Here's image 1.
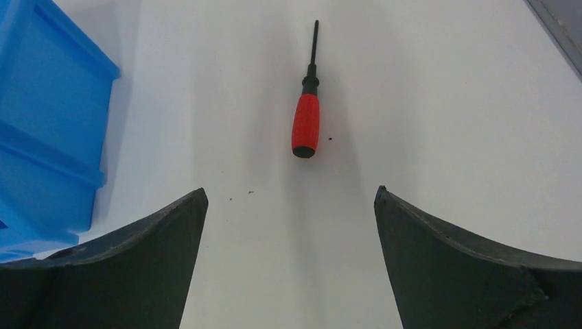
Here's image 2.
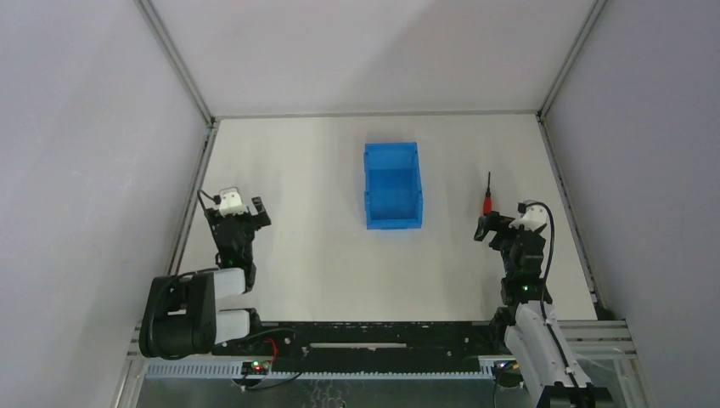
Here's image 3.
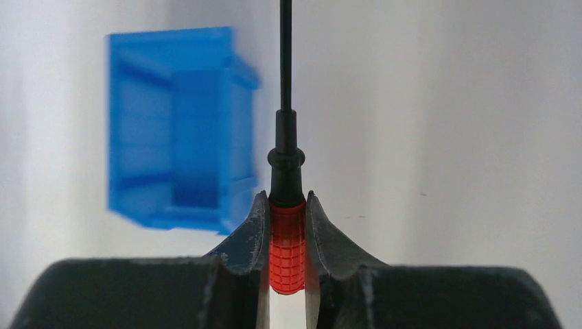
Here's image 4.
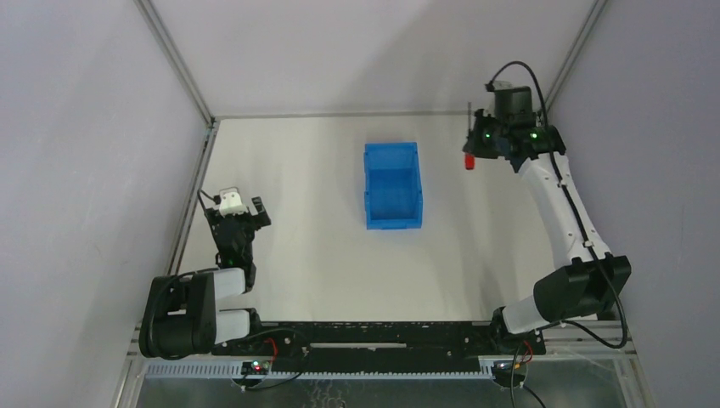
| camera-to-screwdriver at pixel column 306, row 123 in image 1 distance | 25 cm |
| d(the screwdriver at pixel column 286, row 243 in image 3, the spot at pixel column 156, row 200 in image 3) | 35 cm |
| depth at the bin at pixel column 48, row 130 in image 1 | 24 cm |
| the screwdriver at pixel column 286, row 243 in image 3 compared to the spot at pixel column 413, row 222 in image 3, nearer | the screwdriver at pixel column 286, row 243 in image 3 |
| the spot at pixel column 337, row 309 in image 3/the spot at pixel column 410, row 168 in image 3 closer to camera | the spot at pixel column 337, row 309 in image 3 |
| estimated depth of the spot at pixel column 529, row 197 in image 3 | 36 cm |
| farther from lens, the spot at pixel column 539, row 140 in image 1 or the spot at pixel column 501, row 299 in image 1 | the spot at pixel column 539, row 140 in image 1 |
